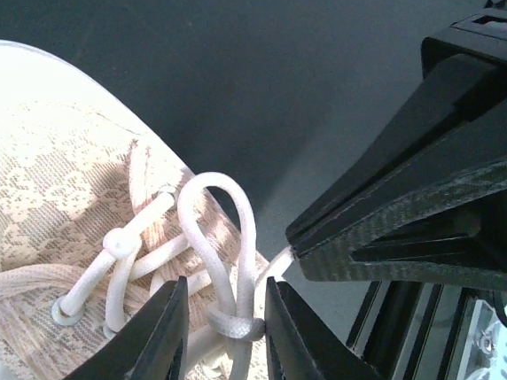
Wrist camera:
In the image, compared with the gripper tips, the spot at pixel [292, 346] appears lower.
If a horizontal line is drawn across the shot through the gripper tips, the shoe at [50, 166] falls above it.
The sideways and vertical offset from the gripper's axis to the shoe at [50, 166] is 0.059 m to the left and 0.025 m up.
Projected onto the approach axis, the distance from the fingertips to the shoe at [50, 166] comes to 0.033 m.
